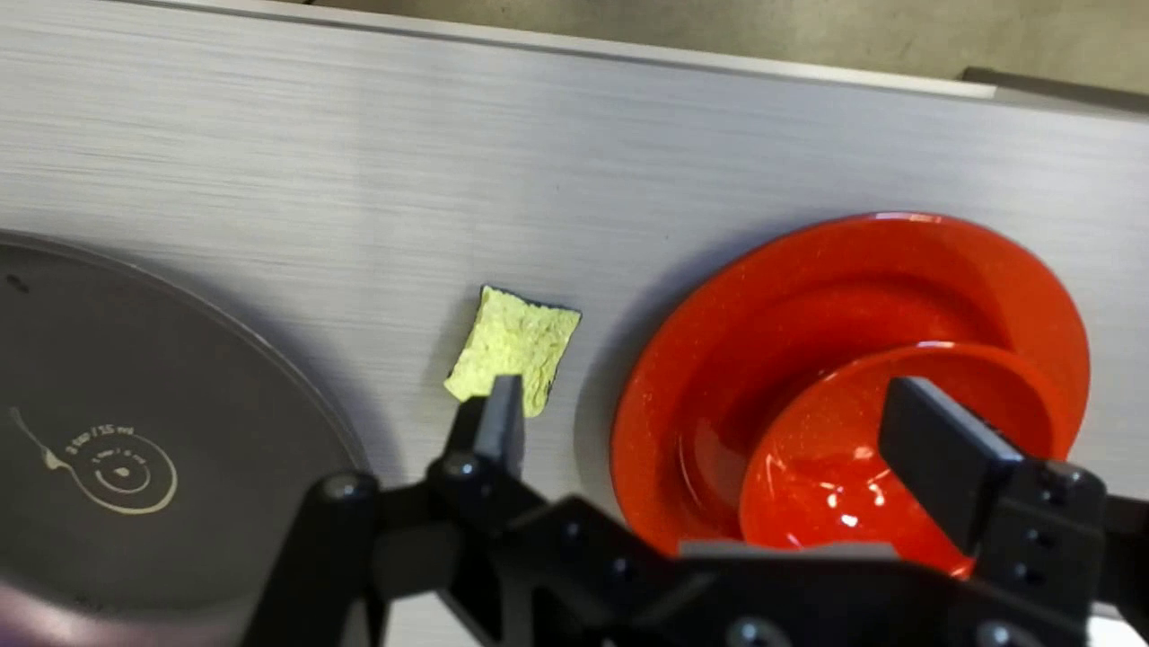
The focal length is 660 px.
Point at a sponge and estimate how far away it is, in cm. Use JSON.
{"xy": [521, 333], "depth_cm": 33.1}
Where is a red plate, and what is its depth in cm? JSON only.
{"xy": [880, 281], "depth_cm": 33.6}
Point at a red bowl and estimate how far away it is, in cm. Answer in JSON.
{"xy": [823, 492], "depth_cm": 37.8}
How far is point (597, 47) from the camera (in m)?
0.298
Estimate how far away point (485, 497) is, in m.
0.109
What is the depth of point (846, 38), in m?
1.240
